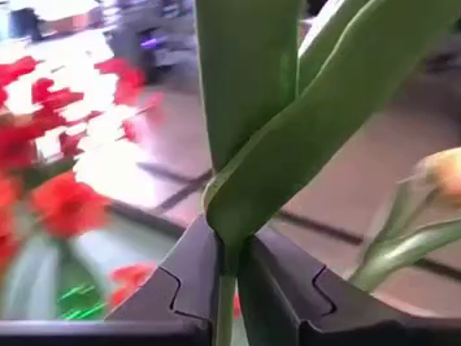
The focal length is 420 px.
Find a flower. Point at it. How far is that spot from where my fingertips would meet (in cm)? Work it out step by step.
Where the fingertips would meet: pixel (236, 237), depth ≈ 10.9 cm
Flower: pixel (69, 204), depth ≈ 21.5 cm
Forward = object depth - fingertip depth = 21.5 - 10.9 = 10.6 cm
Right of the fingertips ≈ -7.5 cm
Down from the fingertips ≈ 0.2 cm
Distance = √(forward² + right² + down²) = √(10.6² + (-7.5)² + 0.2²) = 13.0 cm
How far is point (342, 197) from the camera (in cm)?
210.1
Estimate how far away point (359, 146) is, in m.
2.513
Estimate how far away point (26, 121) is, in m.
0.338
